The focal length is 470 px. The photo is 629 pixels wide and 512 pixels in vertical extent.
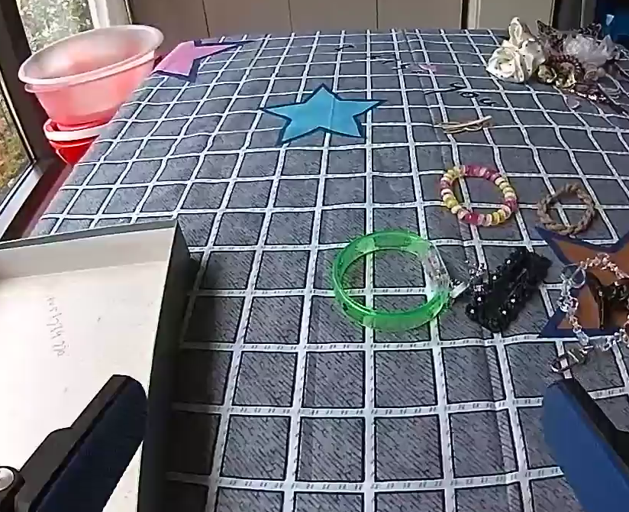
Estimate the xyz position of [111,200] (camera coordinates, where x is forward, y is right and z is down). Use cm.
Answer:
(39.7, -18.5, -4.9)

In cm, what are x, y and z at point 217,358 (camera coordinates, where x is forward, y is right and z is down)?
(27.3, -5.8, 6.1)

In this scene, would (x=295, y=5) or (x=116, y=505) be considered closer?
(x=116, y=505)

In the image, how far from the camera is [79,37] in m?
1.135

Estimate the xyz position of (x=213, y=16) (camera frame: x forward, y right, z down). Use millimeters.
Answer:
(1402, -346, -791)

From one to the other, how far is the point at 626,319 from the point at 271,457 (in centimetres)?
23.5

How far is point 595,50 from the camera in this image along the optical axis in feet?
1.635

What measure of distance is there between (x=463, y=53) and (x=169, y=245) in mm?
480

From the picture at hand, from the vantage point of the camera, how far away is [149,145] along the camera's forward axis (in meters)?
0.460

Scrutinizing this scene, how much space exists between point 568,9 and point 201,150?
1.363 meters

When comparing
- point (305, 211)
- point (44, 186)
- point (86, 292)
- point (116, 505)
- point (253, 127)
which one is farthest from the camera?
point (44, 186)

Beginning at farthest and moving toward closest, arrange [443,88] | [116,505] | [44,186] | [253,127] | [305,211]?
[44,186], [443,88], [253,127], [305,211], [116,505]

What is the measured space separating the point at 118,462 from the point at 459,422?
7.32 inches

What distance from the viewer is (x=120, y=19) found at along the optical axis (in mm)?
1312

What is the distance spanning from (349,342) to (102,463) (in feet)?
0.654

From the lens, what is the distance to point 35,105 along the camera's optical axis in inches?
44.30

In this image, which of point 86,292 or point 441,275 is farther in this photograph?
point 86,292

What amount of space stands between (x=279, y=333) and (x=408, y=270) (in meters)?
0.095

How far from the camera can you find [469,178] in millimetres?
375

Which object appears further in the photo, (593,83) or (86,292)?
(593,83)

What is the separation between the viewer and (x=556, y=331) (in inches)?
10.21

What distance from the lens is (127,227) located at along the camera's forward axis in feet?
1.035

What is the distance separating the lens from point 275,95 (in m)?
0.515
